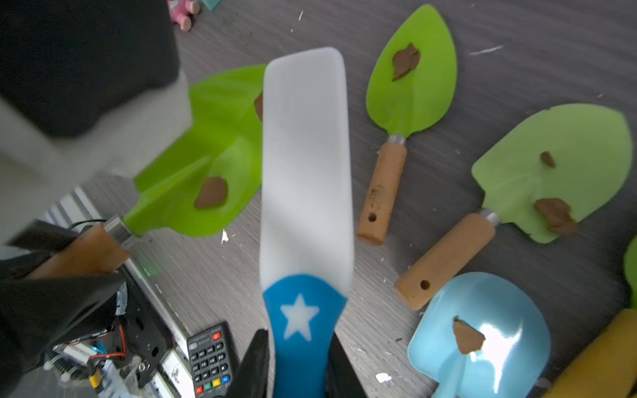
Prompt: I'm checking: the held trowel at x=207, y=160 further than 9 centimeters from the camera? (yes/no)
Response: Yes

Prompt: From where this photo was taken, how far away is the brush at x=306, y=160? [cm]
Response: About 9.3 centimeters

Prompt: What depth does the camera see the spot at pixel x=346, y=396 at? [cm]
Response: About 5.8 centimeters

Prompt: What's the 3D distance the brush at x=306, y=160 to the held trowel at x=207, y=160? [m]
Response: About 0.070 meters

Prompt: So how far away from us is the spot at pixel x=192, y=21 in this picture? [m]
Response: About 0.316 meters

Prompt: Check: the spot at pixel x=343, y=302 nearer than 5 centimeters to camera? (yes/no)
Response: No

